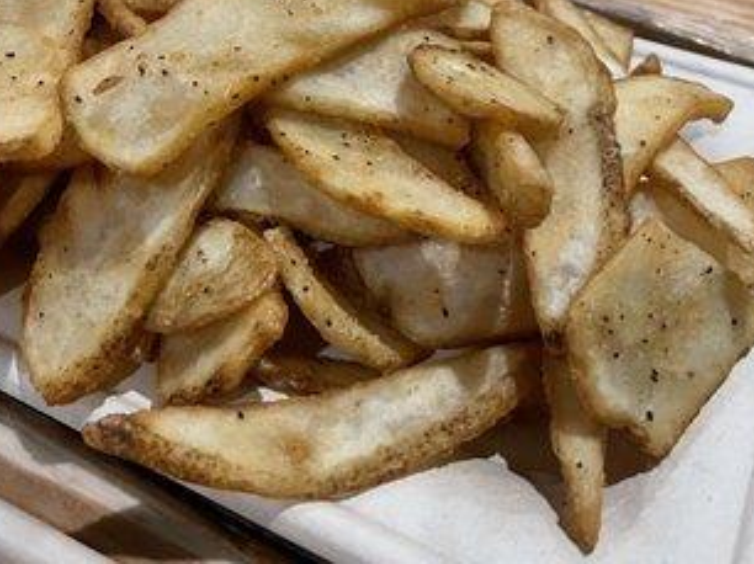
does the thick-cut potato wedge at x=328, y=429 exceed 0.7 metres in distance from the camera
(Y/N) N.
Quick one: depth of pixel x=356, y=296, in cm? Depth: 40.0 centimetres.
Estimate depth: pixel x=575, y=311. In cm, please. I'd estimate 36.3 centimetres.
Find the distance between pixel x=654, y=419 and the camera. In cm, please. Somewhere near 36.3 centimetres.
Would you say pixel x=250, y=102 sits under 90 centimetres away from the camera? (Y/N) Y.
